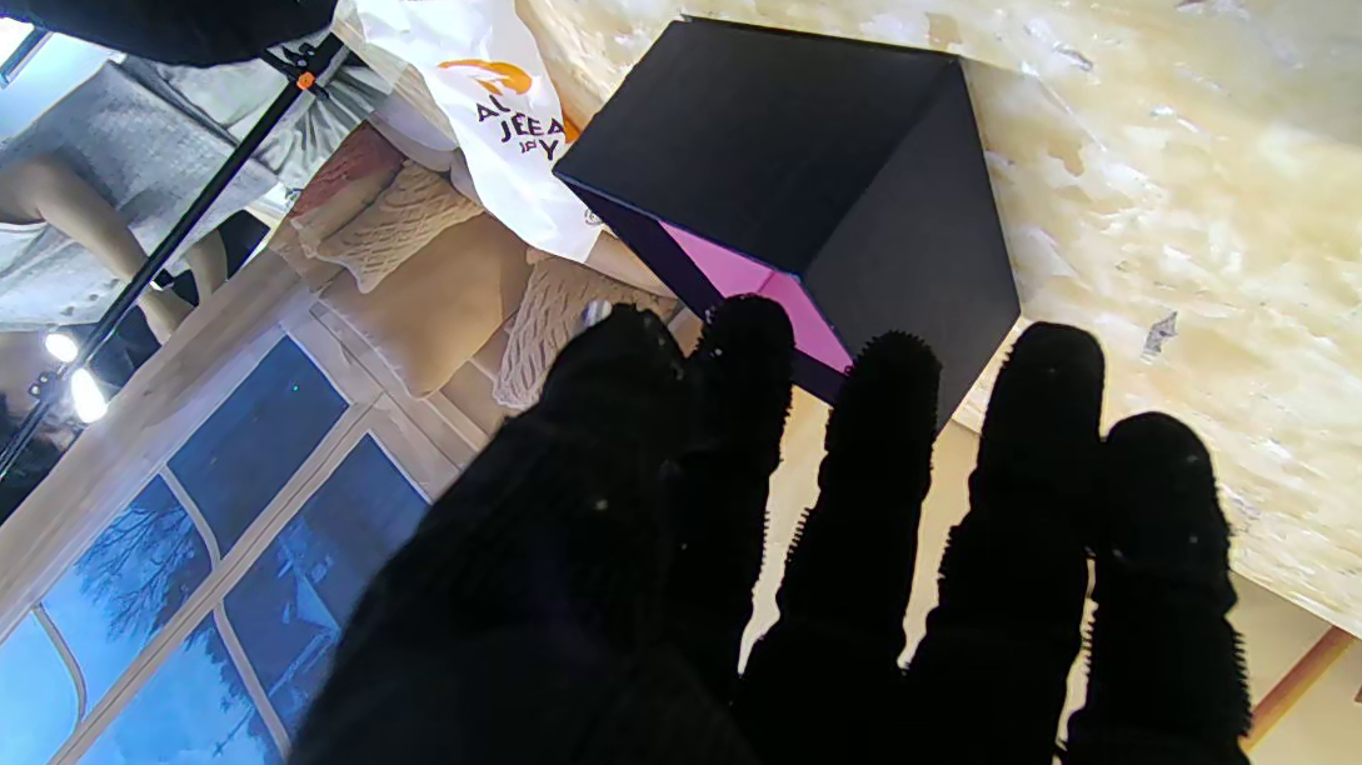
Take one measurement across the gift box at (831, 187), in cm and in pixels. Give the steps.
Actual size ≈ 17.3 cm
Edges: (645, 54), (1013, 319)
Size in pixels = sqrt((1013 - 645)^2 + (319 - 54)^2) = 453 px
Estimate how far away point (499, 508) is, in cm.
6.7
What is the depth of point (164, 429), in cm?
92.7
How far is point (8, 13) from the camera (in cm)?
26.3
